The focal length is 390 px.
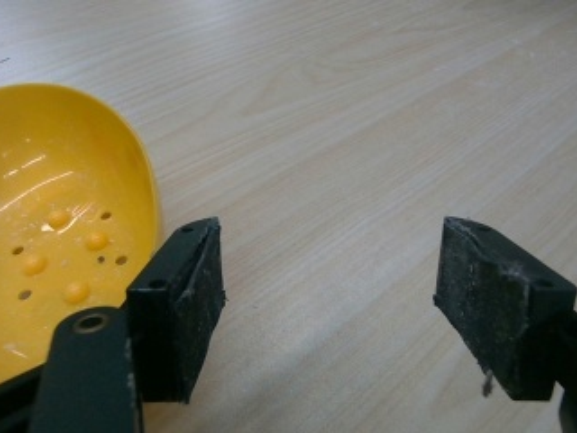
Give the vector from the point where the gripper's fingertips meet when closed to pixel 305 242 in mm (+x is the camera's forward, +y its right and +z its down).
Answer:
(63, -5, 4)

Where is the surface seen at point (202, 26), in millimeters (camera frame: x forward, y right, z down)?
(312, -68, -151)

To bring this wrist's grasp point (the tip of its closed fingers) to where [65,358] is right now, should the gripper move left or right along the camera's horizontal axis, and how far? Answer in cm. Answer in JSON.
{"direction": "left", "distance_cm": 4.6}

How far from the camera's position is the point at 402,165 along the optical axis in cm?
21.1

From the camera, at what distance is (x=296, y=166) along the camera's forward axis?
0.208 meters

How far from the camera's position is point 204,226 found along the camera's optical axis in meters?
0.095

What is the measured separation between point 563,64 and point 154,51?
30.6 centimetres

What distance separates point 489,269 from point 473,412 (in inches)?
3.20

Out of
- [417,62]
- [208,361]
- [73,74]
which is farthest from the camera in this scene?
[417,62]

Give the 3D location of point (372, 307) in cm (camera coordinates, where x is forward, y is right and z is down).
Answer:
(15.6, 3.4, 3.7)

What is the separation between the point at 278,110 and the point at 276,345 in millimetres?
147

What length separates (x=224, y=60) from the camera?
27.8cm

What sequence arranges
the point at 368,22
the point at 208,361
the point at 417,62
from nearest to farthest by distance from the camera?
the point at 208,361 → the point at 417,62 → the point at 368,22

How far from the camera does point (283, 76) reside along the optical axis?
26.6 centimetres

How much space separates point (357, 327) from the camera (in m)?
0.151

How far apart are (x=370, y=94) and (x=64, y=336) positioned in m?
0.233

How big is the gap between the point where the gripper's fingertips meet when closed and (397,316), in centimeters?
6.0

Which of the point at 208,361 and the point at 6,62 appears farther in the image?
the point at 6,62

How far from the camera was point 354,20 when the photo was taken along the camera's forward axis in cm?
32.5

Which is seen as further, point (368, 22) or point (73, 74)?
point (368, 22)

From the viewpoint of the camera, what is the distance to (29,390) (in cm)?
6.3

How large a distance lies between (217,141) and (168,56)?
0.104 m

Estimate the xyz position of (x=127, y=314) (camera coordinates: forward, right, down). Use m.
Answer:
(0.069, -0.028, 0.017)

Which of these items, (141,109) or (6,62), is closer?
(141,109)

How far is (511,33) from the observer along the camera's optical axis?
319mm

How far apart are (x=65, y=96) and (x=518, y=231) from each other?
0.204 meters

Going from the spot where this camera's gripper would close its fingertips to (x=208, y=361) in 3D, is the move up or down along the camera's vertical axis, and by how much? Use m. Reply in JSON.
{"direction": "down", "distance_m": 0.045}
